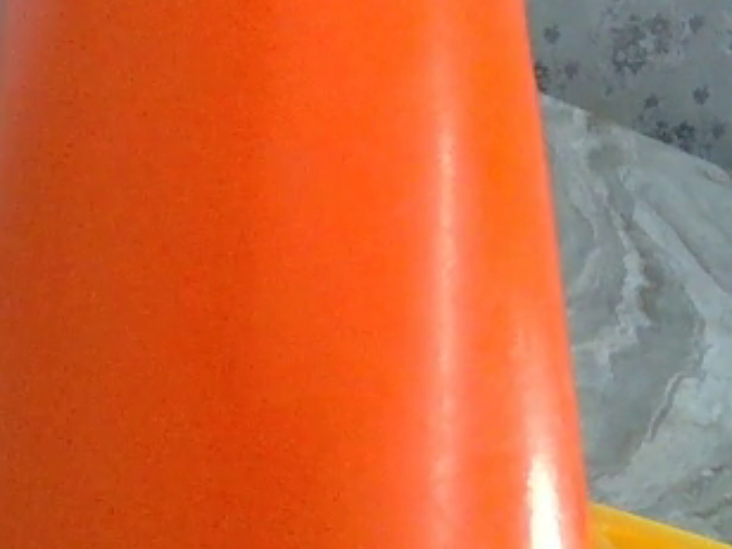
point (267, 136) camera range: 6.3 cm
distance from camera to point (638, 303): 49.4 cm
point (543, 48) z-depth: 69.2 cm
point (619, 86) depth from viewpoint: 70.2 cm
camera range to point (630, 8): 66.6 cm
